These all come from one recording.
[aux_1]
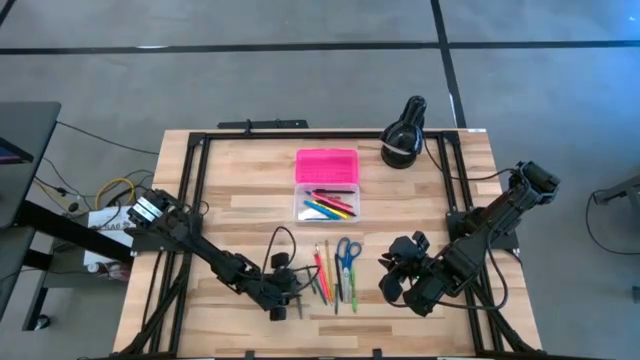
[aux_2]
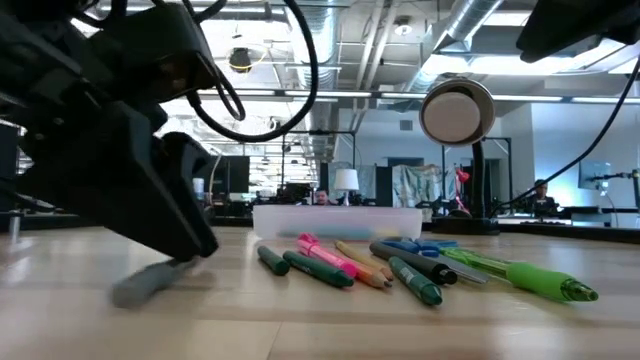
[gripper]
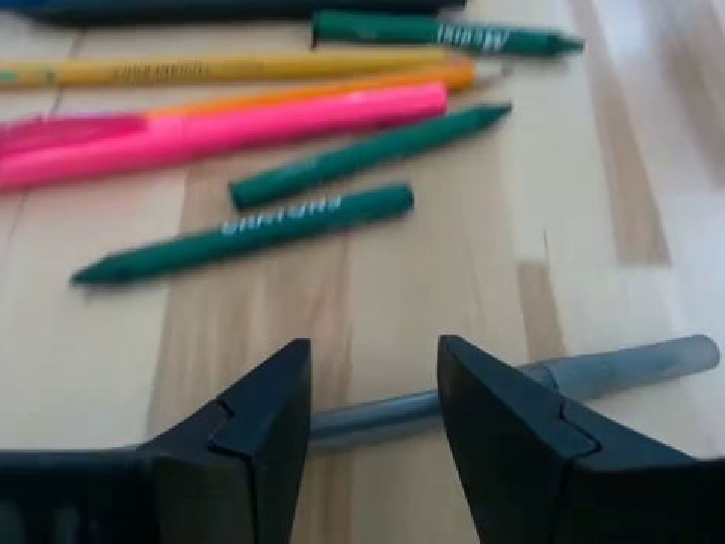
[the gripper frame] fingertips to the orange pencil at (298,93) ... Left 2.0 centimetres, up 5.7 centimetres, forward 4.5 centimetres
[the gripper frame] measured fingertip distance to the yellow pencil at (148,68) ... 10.4 centimetres
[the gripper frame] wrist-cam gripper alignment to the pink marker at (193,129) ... Left 4.6 centimetres, up 4.8 centimetres
